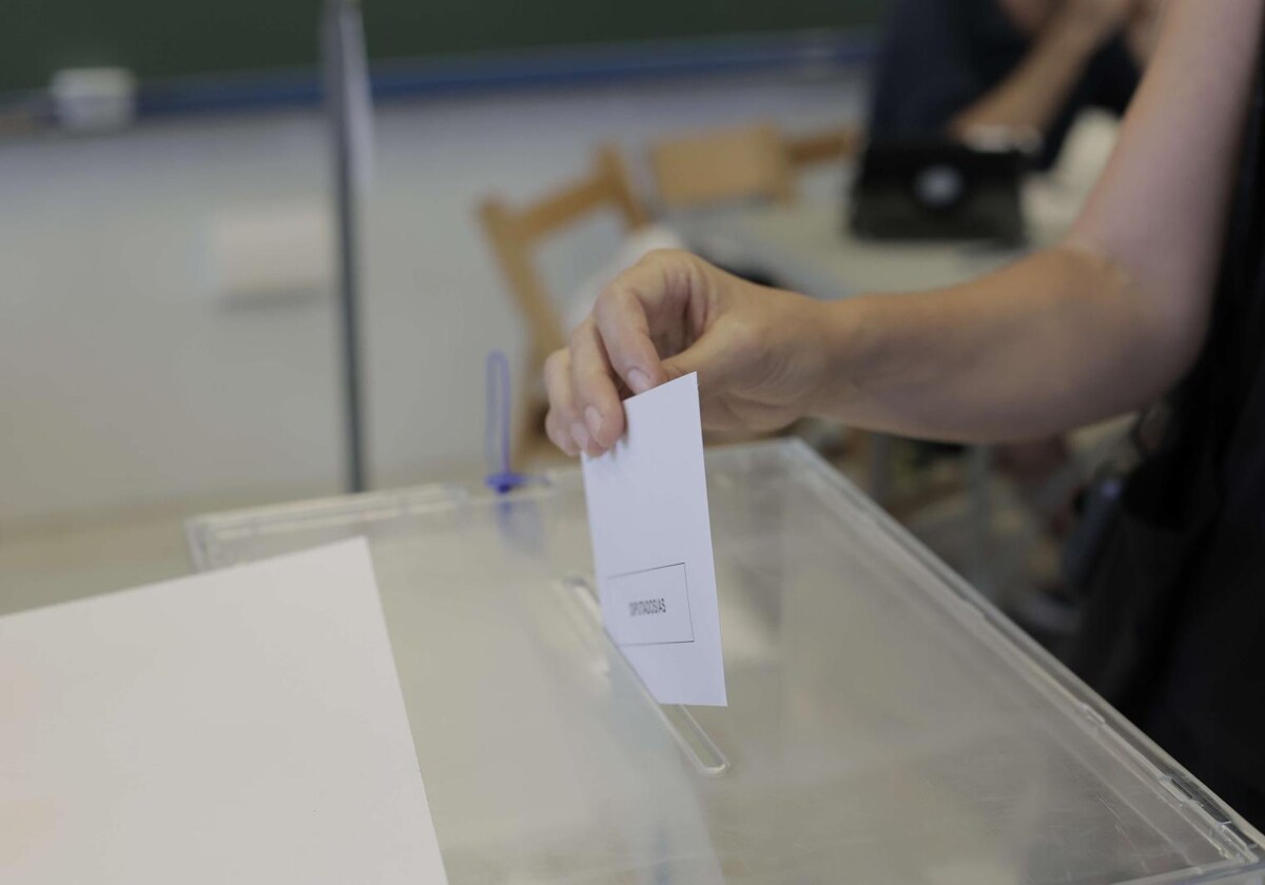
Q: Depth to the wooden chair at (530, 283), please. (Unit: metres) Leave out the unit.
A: 2.84
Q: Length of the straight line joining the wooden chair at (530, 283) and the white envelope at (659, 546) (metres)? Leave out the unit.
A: 1.64
